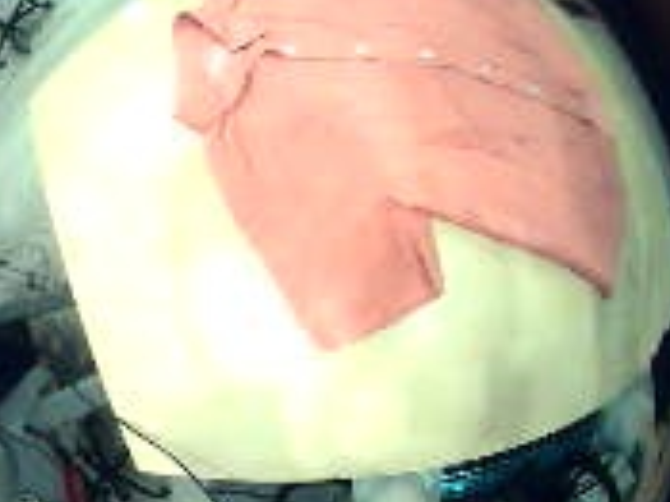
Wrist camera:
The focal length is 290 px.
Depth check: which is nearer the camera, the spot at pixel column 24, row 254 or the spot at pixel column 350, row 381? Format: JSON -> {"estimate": "spot at pixel column 350, row 381"}
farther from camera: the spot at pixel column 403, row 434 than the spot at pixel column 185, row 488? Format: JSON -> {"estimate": false}
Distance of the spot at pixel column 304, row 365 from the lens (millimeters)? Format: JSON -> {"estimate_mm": 326}
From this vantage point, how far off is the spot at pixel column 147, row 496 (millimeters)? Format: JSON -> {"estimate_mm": 1068}
